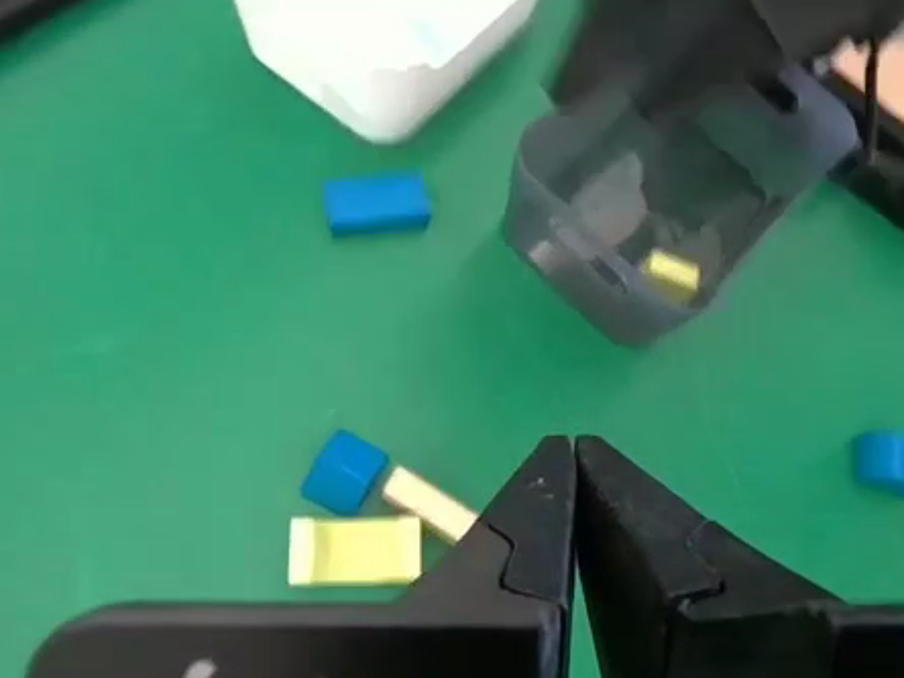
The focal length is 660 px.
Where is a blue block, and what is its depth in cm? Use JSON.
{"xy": [349, 465], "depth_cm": 33.5}
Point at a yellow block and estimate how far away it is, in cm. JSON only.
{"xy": [353, 552], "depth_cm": 32.4}
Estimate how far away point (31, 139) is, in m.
0.37
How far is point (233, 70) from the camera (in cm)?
41.5
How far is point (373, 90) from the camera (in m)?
0.38
